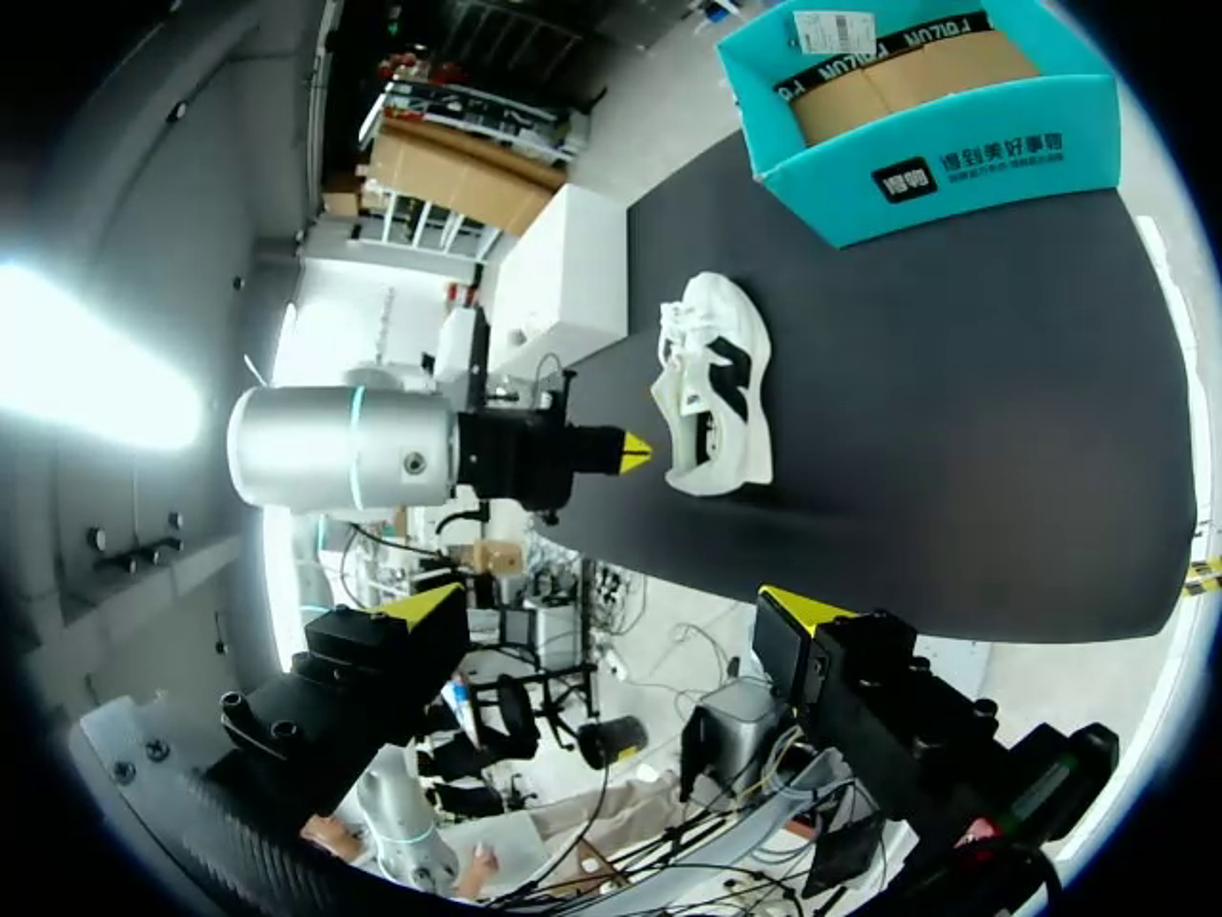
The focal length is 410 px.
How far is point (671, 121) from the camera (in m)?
1.86
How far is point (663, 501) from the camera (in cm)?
60.6
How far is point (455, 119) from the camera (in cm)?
224.3
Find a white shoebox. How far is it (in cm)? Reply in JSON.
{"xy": [562, 281], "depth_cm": 64.1}
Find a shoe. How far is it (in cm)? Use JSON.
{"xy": [715, 348], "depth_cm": 43.5}
